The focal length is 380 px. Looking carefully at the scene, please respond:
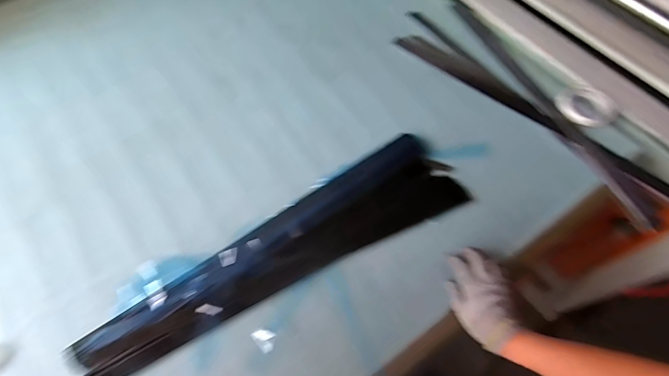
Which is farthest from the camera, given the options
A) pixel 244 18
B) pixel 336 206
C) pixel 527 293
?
pixel 527 293

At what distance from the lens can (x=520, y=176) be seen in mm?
720

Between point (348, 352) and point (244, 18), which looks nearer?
point (348, 352)

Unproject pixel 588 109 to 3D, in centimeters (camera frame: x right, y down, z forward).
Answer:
(52.9, -16.2, 81.2)

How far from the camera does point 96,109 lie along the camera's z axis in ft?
2.561

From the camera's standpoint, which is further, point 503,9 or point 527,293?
point 527,293

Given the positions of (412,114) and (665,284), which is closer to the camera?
(412,114)

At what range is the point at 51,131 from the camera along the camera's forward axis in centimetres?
75.4

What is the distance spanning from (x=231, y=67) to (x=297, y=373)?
0.644 meters

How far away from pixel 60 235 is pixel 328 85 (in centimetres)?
58.8

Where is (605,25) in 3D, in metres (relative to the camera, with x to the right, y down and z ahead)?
(0.520, -0.311, 0.756)

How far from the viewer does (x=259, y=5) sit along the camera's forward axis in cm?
96.0

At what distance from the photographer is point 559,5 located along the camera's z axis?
82.5 centimetres

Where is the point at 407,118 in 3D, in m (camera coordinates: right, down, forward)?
(0.152, -0.143, 0.799)

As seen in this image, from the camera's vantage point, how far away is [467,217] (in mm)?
676

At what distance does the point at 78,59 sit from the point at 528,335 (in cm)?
101.0

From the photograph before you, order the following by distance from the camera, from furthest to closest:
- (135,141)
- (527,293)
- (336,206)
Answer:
(527,293) > (135,141) > (336,206)

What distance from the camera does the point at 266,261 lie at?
2.022ft

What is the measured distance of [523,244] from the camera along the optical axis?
2.185 ft

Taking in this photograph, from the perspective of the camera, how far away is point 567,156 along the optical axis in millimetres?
739

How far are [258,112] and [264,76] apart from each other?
0.327 ft

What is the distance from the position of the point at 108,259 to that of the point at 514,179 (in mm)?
738

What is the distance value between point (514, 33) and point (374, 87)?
14.84 inches
